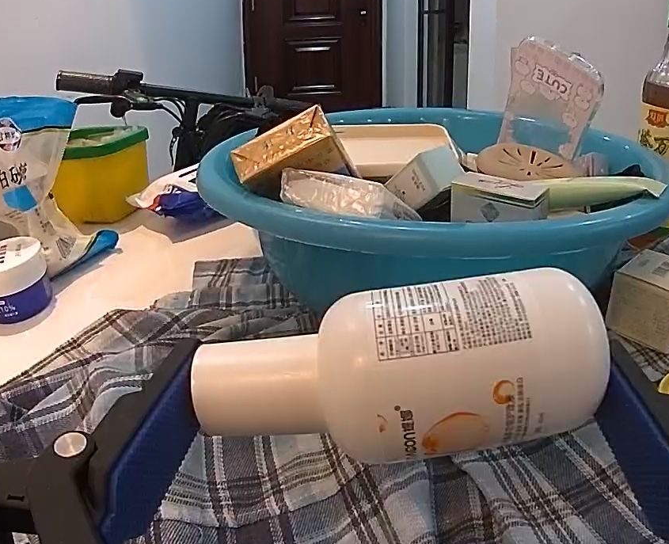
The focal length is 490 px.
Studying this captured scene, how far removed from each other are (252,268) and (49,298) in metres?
0.177

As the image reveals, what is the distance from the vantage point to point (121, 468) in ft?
0.247

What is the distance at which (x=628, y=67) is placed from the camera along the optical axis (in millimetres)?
1445

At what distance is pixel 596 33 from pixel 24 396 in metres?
1.840

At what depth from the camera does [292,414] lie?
0.099 meters

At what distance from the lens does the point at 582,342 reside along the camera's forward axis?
0.284ft

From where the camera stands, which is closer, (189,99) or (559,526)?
(559,526)

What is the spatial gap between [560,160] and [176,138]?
657 millimetres

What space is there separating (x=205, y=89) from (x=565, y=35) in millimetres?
1972

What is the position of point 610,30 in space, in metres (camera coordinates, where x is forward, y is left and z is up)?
(1.382, -0.982, 0.853)

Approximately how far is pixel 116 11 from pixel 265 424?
5.321 feet

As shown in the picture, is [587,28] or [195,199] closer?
[195,199]

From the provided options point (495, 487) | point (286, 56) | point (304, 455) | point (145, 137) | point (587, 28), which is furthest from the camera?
point (286, 56)

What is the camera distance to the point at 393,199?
0.235m

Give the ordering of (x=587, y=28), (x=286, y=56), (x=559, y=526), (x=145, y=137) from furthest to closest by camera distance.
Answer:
(x=286, y=56)
(x=587, y=28)
(x=145, y=137)
(x=559, y=526)

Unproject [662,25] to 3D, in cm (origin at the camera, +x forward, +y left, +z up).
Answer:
(135.5, -122.7, 90.8)

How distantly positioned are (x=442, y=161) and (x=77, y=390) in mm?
252

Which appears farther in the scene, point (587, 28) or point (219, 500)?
point (587, 28)

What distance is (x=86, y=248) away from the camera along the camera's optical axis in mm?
406

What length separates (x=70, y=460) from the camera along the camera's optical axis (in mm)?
74

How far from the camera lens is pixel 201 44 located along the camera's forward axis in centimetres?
244.6

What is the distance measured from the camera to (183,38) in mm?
2075

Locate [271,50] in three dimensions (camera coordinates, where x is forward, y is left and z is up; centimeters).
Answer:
(379.5, 57.1, 184.6)
